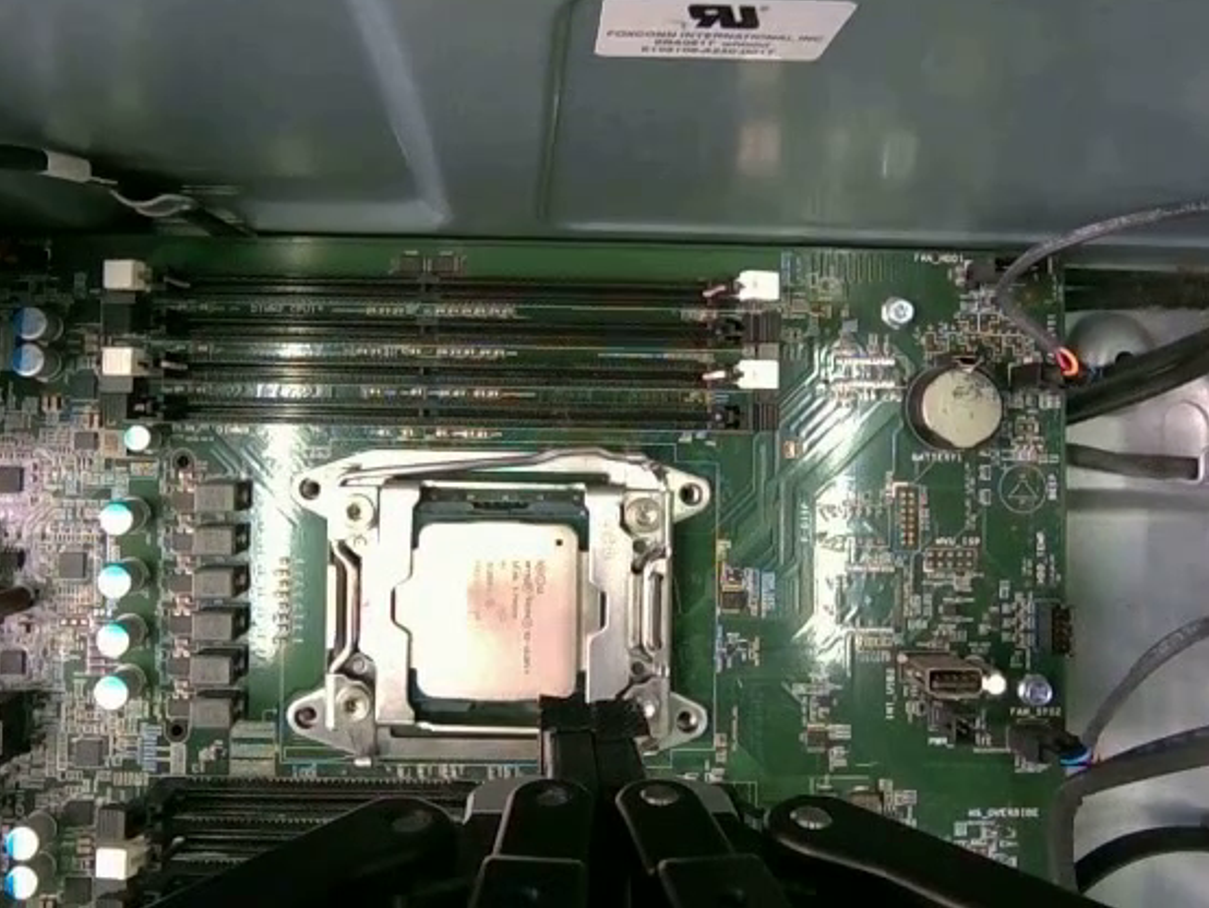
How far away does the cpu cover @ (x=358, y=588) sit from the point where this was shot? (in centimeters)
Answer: about 20.8 centimeters
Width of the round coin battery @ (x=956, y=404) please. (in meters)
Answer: about 0.023 meters
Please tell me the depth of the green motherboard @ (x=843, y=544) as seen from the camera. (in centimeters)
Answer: about 21.5 centimeters
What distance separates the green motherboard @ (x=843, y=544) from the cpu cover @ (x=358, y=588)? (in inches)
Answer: about 4.7 inches
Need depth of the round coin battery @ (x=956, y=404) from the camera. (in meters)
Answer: about 0.211 meters
